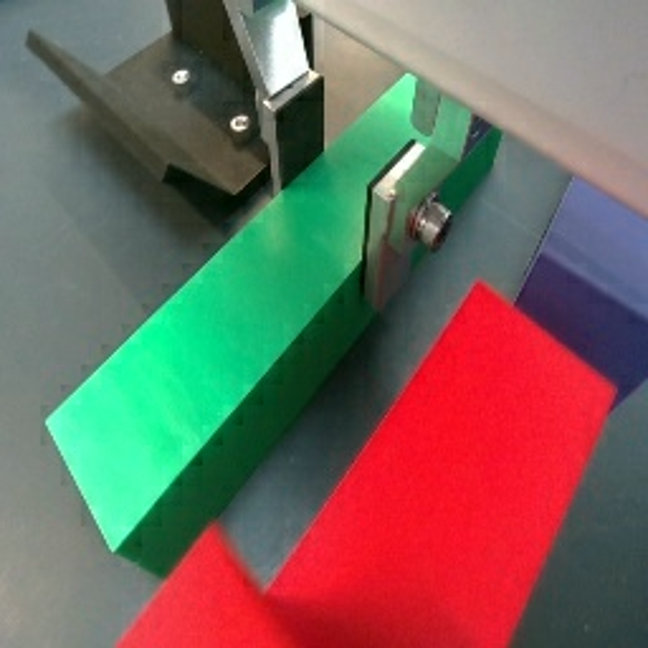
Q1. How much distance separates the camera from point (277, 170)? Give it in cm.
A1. 16.0 cm

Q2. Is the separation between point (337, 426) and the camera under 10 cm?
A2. No

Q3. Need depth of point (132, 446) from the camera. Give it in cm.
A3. 11.6 cm

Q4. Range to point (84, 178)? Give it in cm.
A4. 20.5 cm

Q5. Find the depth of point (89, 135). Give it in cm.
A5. 22.0 cm

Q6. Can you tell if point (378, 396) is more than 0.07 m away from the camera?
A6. Yes

